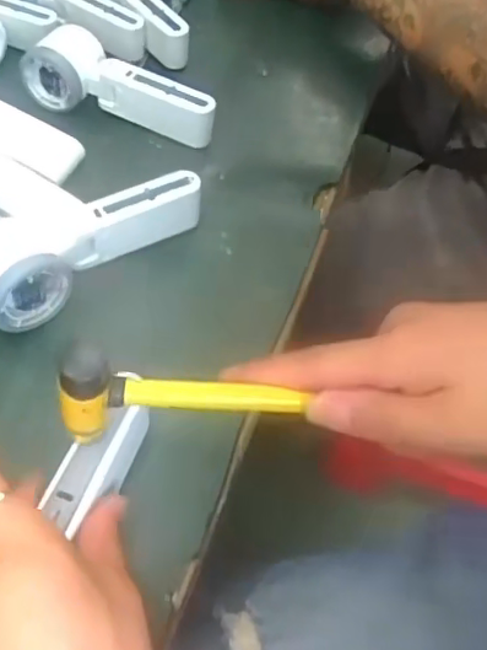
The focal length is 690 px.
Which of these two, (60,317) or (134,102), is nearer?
(60,317)

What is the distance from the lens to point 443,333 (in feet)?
1.082

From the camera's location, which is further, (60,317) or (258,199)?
(258,199)

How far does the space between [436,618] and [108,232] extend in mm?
305

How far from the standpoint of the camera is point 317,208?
50.8 cm

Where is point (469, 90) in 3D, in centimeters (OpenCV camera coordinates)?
(16.5, -17.6, 52.6)

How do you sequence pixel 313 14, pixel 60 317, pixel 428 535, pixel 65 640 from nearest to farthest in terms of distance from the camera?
pixel 65 640 → pixel 60 317 → pixel 428 535 → pixel 313 14

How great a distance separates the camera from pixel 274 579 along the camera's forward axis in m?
0.486

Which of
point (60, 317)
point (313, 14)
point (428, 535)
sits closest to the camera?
point (60, 317)

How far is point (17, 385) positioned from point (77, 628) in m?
0.189

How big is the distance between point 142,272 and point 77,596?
0.793 ft

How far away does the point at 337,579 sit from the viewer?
1.587ft

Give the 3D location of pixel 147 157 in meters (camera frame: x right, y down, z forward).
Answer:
(-0.077, -0.135, 0.539)

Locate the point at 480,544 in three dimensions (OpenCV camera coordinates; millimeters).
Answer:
(142, 131, 489)

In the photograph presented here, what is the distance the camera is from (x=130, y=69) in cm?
51.9

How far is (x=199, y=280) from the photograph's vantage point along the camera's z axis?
1.578ft

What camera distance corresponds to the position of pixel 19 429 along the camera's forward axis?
409 mm

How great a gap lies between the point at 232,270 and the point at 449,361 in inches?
7.69

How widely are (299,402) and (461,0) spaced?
1.162 ft

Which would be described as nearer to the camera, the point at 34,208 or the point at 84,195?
the point at 34,208

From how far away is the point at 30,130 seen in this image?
1.651ft

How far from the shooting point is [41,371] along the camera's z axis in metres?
0.433

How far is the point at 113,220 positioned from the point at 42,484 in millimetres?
172
